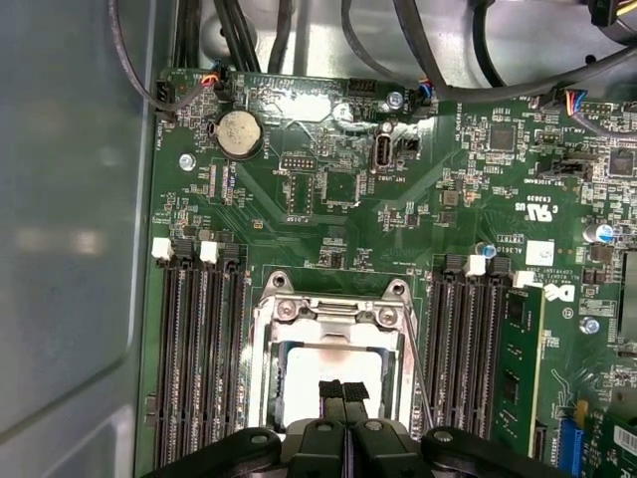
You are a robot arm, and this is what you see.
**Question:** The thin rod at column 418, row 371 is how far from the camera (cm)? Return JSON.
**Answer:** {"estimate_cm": 18.3}

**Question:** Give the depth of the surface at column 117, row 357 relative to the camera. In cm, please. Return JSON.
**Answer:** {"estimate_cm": 16.8}

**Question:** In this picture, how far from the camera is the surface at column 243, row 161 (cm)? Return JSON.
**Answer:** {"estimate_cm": 18.4}

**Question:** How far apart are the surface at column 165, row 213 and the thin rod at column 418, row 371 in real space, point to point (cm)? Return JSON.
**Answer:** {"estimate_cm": 13.9}

